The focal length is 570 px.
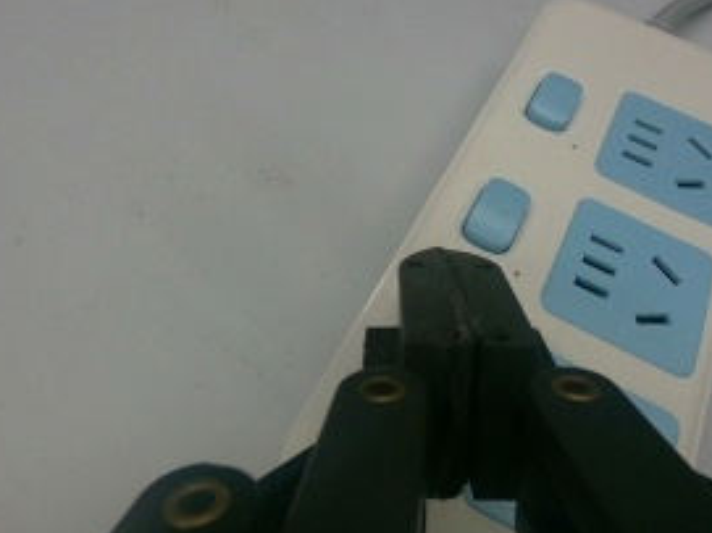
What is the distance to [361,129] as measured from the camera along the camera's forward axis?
176 mm

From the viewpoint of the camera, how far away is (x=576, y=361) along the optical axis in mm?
111

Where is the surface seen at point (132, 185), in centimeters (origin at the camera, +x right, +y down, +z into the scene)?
(-6.1, -2.2, 16.0)

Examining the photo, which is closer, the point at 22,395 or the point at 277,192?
the point at 22,395

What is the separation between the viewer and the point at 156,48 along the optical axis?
186mm

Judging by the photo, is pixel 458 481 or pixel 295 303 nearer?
pixel 458 481

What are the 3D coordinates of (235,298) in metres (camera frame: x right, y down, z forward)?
(-0.030, 0.008, 0.146)

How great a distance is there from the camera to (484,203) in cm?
12.5

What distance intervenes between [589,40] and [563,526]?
14.0 centimetres

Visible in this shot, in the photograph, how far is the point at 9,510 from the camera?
0.119 meters

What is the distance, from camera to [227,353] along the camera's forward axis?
0.454 feet

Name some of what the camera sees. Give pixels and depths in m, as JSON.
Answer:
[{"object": "power strip", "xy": [571, 216], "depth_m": 0.128}]

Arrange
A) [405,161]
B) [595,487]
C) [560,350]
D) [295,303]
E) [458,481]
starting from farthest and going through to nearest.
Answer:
[405,161] → [295,303] → [560,350] → [458,481] → [595,487]

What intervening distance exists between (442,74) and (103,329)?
0.130m

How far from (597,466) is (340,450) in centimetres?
2.7

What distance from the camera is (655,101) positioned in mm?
148

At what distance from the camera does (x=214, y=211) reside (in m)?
0.158

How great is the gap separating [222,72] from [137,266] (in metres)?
0.072
